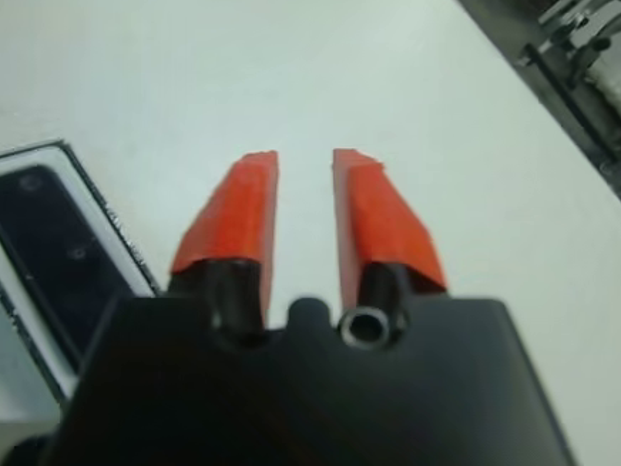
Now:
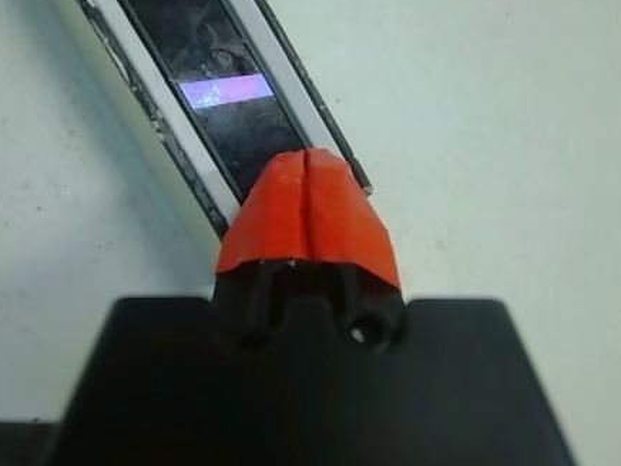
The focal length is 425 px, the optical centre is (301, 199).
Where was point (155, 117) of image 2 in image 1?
[12, 314]
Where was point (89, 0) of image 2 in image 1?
out of view
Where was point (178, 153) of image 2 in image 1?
[29, 337]
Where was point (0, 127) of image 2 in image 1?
out of view
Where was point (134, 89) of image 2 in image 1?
out of view
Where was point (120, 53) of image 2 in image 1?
out of view
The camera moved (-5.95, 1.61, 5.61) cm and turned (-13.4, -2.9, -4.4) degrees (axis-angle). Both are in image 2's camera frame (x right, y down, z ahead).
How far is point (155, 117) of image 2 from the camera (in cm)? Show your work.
Match in image 1: (12, 314)
Lens distortion: small
With the camera's turn undone = (12, 314) rotated by (13.4, 2.9, 4.4) degrees = (46, 190)
Parallax in x = 46 − 155 = -109 px
Pixels from centre = 46 − 301 = -255 px
Depth = (focal length × move right − pixels from centre × move ahead) / parallax = (425 × (-5.95) − (-255) × 5.61) / (-109) = (-2528.75 − (-1430.55)) / (-109) = -1098.2 / (-109) = 10.1 cm
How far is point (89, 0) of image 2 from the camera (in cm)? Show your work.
Match in image 1: out of view, so can't triangulate
Depth ≈ 10.1 cm
